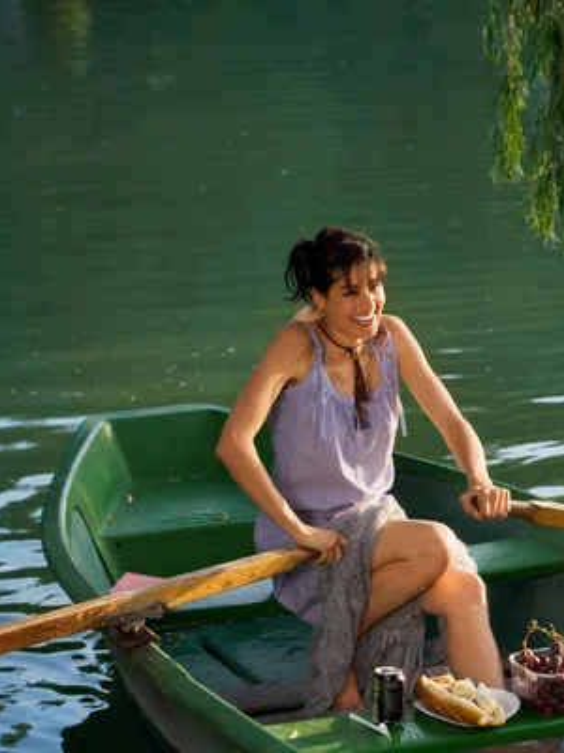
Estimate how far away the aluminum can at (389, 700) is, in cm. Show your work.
Opposite edges: (388, 666), (389, 726)
True size ≈ 16.1 cm
Size in the image = sqrt((389 - 388)^2 + (726 - 666)^2) = 60 px
Focal length ≈ 1820 px
Depth = focal length * true size / size in the image = 1820 * 16.1 / 60 = 488.4 cm
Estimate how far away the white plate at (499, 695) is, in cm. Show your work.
Opposite edges: (418, 711), (519, 699)
True size ≈ 27.3 cm
Size in the image = sqrt((519 - 418)^2 + (711 - 699)^2) = 102 px
Depth = focal length * true size / size in the image = 1820 * 27.3 / 102 = 487.1 cm
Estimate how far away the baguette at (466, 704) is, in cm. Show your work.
Opposite edges: (415, 690), (504, 713)
True size ≈ 24.5 cm
Size in the image = sqrt((504 - 415)^2 + (713 - 690)^2) = 92 px
Depth = focal length * true size / size in the image = 1820 * 24.5 / 92 = 484.7 cm
